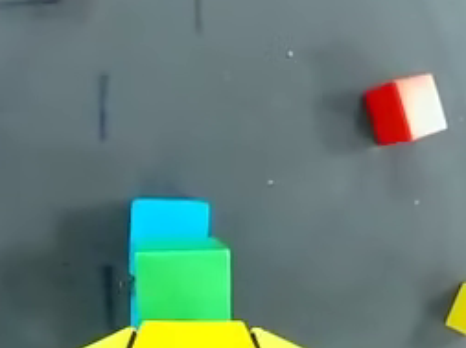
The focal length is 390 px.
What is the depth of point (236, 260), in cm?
18.2
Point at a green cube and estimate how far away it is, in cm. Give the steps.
Position in the image: (181, 275)
Edges: (135, 281), (228, 279)
Size in the image = √((228 − 135)² + (281 − 279)²) = 93 px
Physical size ≈ 3.0 cm
Depth = focal length × physical size / size in the image = 390 × 3.0 / 93 = 12.6 cm
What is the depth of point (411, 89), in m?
0.16
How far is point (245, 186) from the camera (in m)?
0.18
